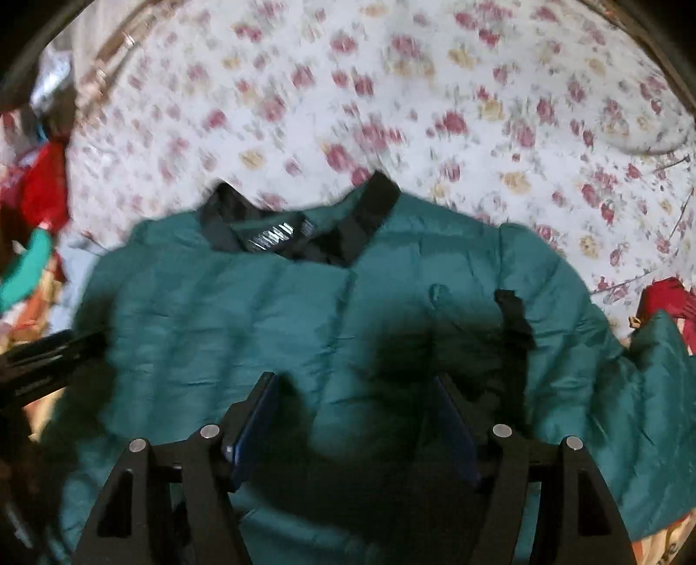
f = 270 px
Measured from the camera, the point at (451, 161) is 0.202 m away.
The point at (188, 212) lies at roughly 0.216 m from the camera.
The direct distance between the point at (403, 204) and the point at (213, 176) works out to 0.215 m.
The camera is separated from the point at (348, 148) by 0.213 m.
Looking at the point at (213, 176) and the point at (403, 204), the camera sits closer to the point at (403, 204).
